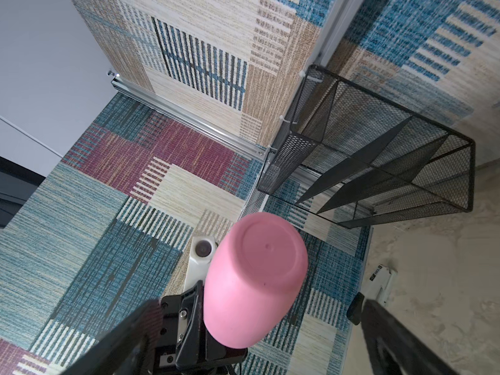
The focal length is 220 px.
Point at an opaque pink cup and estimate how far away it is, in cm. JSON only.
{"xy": [256, 273], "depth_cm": 13.8}
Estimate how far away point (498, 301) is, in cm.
31.3
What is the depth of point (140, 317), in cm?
8.0
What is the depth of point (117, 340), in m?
0.069
